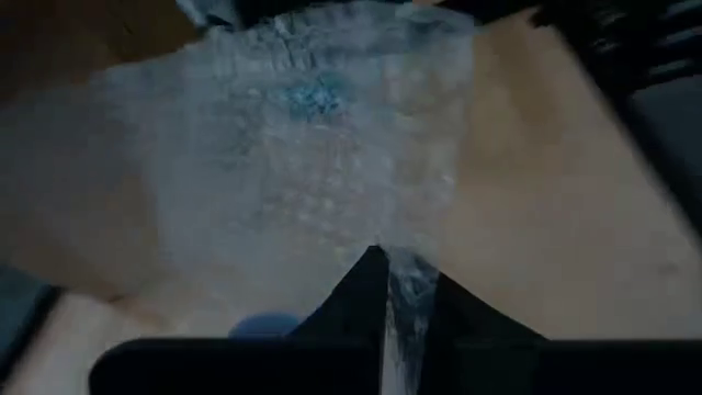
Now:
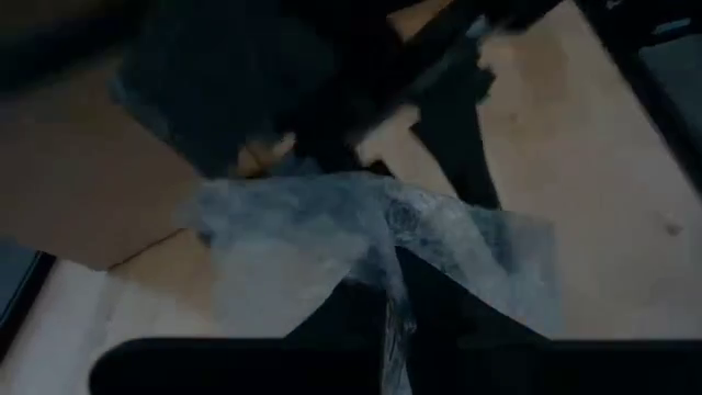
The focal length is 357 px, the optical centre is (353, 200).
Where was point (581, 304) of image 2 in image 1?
hidden
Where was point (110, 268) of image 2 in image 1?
[110, 301]
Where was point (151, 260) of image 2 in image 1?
[153, 294]
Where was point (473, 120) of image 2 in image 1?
moved
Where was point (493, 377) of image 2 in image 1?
on the gripper
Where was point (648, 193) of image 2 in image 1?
[645, 235]
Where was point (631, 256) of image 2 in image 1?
[629, 300]
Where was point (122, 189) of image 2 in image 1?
[127, 223]
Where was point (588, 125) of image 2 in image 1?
[583, 165]
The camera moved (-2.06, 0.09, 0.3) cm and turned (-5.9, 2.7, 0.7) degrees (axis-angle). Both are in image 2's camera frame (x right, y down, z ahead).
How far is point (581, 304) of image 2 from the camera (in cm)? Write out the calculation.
Match in image 1: hidden, so can't triangulate
Depth by eye: about 24.1 cm
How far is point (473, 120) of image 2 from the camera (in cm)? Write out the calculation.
Match in image 1: it moved, so can't triangulate
Depth by eye: about 12.7 cm
